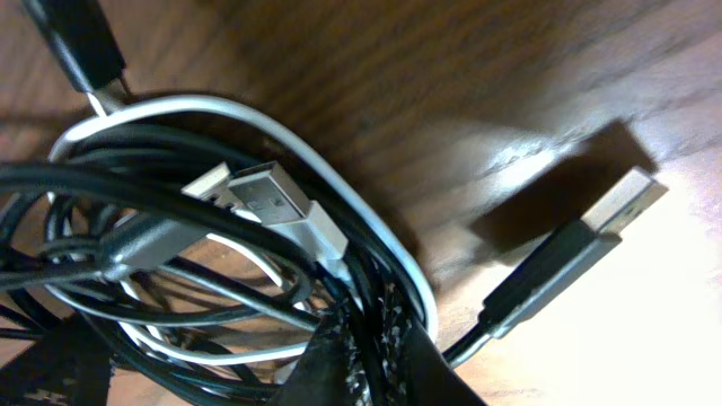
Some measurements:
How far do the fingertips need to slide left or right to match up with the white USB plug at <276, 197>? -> Left 1.8 cm
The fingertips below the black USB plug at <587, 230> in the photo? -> Yes
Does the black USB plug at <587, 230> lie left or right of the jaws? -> Right
